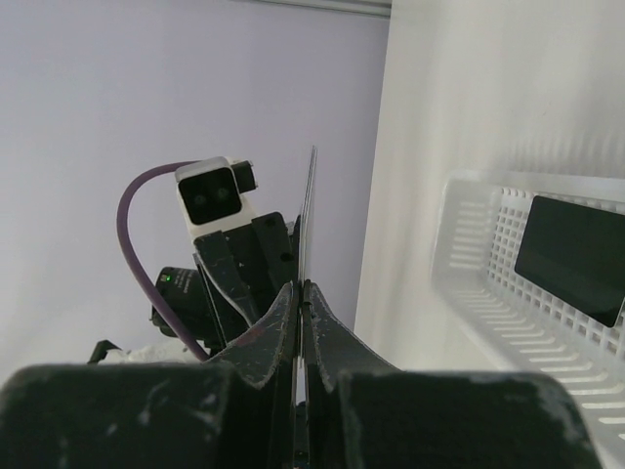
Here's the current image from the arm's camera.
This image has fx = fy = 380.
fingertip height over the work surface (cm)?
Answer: roughly 15.7 cm
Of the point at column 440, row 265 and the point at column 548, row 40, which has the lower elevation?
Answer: the point at column 548, row 40
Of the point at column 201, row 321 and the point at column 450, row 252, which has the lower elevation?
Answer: the point at column 450, row 252
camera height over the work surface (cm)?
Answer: roughly 16.5 cm
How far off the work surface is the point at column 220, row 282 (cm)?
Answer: roughly 20.4 cm
